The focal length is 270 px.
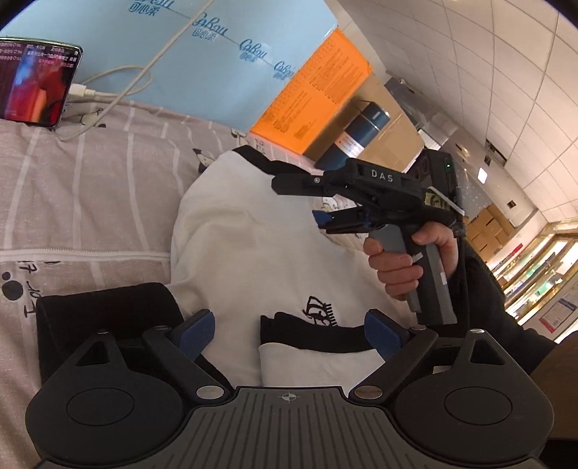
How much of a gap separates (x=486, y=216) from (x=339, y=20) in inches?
168.30

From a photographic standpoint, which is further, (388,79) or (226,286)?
(388,79)

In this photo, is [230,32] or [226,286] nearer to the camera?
[226,286]

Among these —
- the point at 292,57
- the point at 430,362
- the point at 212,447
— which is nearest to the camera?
the point at 212,447

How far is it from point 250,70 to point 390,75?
6732 mm

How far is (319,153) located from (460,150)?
617.3 centimetres

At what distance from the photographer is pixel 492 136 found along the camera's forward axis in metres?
3.38

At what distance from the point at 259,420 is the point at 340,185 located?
0.19 meters

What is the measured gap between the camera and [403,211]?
0.799 feet

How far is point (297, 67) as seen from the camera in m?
0.39

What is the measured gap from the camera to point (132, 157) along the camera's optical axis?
0.19 metres

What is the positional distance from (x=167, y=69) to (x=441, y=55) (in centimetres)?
412.4

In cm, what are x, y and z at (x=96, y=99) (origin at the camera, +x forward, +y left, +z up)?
(17.3, 18.1, 14.0)

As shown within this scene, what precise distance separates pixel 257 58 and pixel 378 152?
544 millimetres

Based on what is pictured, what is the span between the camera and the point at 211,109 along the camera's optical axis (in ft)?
1.14

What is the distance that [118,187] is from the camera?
16.9 cm

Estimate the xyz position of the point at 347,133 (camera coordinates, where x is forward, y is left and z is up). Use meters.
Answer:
(0.592, -0.136, 0.275)

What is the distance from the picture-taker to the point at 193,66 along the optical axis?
10.26 inches

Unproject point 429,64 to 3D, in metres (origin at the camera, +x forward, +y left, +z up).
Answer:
(3.167, -2.246, 2.986)

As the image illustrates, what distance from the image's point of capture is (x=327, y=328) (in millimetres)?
200

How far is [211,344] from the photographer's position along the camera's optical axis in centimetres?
13.7

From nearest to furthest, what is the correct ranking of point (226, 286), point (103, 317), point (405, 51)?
point (103, 317)
point (226, 286)
point (405, 51)

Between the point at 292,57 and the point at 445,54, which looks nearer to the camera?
the point at 292,57
